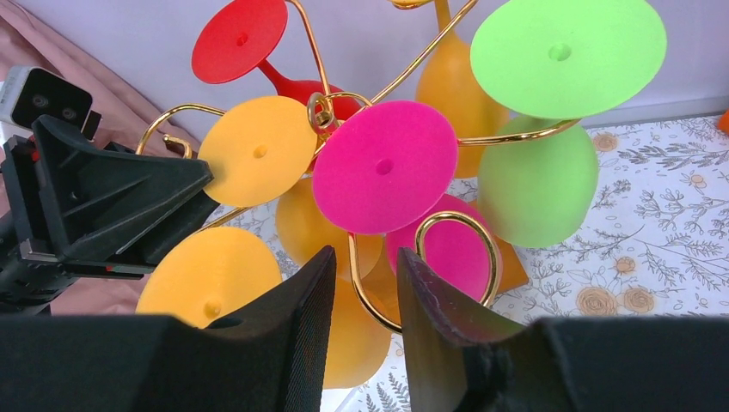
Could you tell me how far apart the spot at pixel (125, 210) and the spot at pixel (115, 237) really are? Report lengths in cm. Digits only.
1.5
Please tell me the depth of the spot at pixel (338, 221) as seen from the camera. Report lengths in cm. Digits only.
17.2
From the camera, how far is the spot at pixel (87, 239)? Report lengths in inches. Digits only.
7.7
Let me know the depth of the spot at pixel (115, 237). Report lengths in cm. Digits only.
20.1
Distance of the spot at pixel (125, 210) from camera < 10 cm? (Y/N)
N
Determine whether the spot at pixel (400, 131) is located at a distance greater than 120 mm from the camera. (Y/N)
Y
